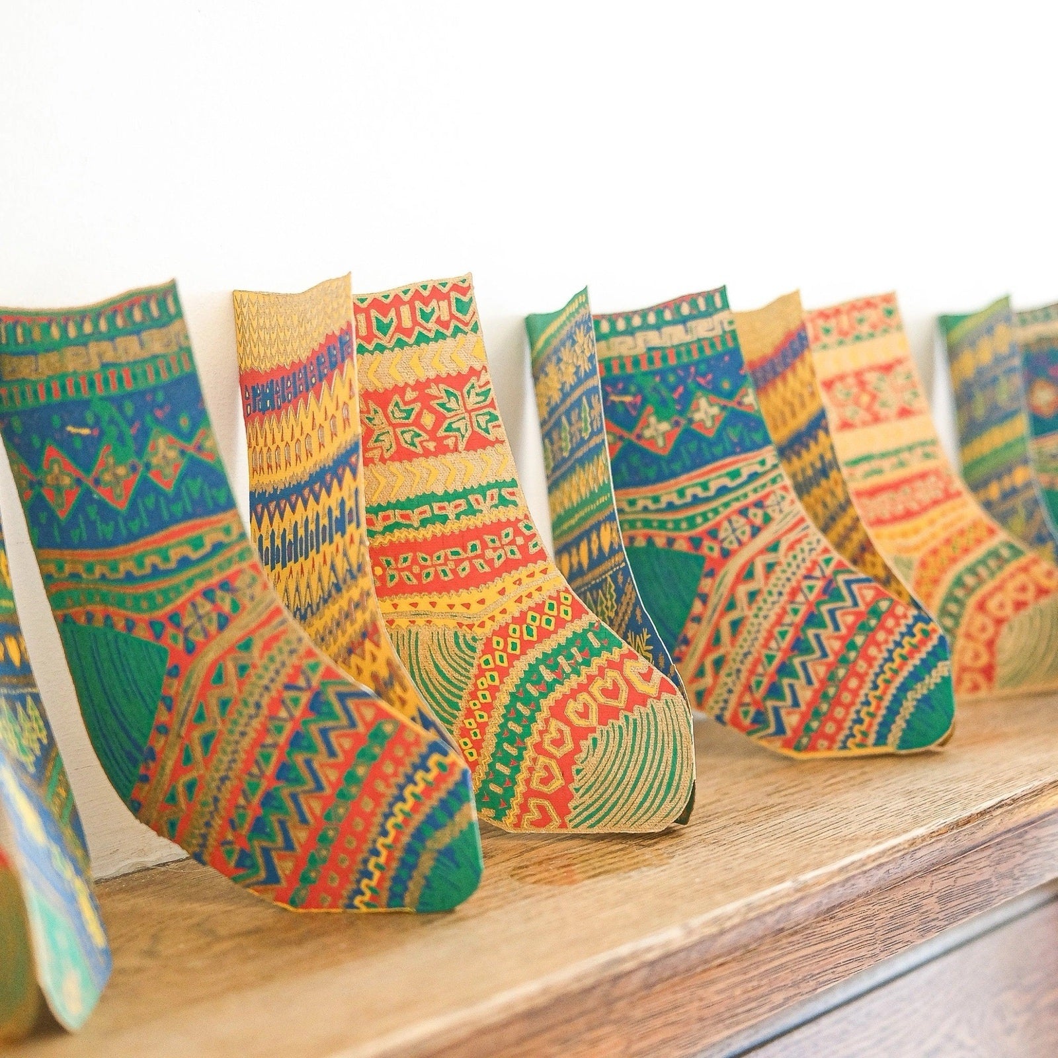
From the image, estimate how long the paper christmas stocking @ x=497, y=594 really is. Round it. I'd put the paper christmas stocking @ x=497, y=594 at 15 centimetres.
